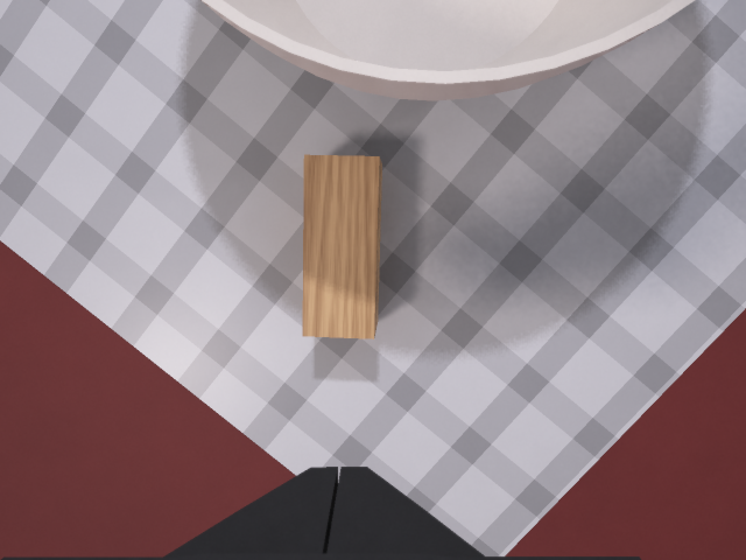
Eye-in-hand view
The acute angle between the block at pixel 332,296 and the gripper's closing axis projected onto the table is 88 deg.
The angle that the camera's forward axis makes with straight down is 8 deg.
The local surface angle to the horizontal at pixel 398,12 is 0 deg.
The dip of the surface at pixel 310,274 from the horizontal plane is 0 deg.
